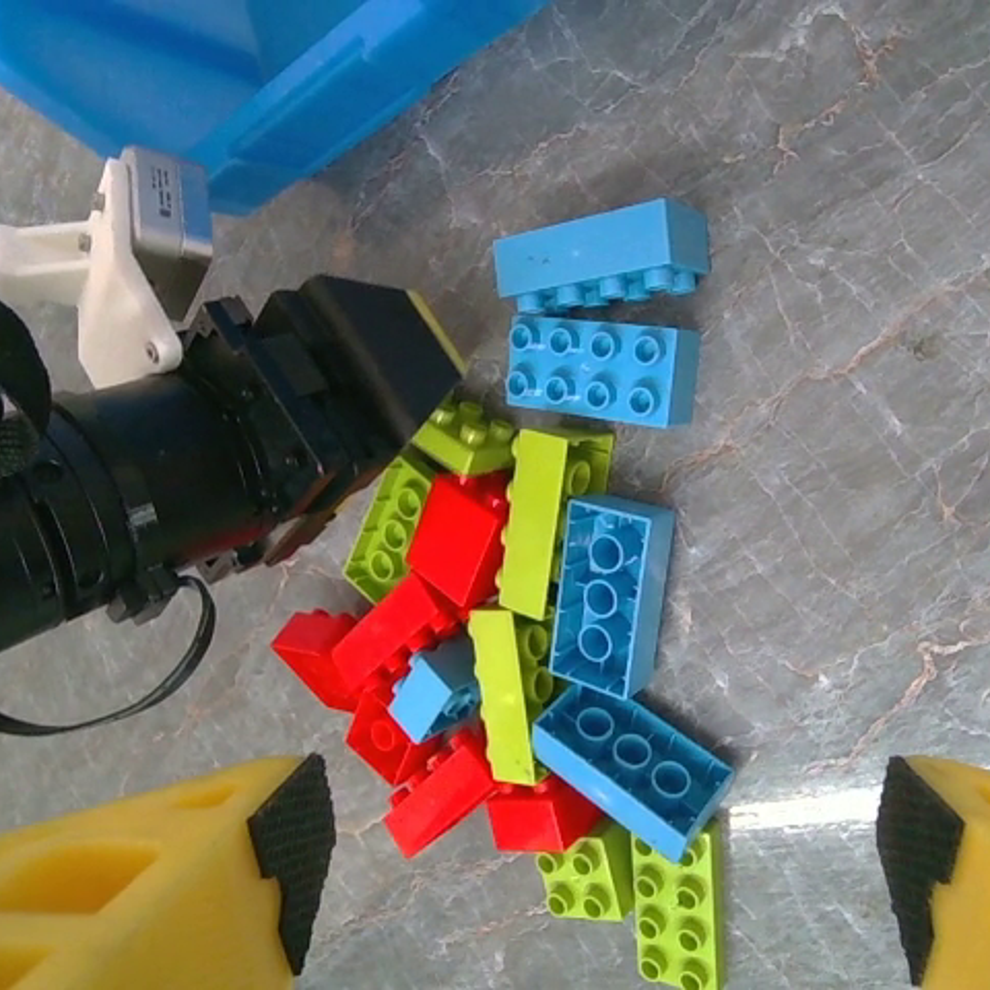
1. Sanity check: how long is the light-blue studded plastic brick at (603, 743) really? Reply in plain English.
0.065 m, roughly.
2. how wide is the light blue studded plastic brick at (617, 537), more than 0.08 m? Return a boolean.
false
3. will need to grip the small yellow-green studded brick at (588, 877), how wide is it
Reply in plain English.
Roughly 0.034 m.
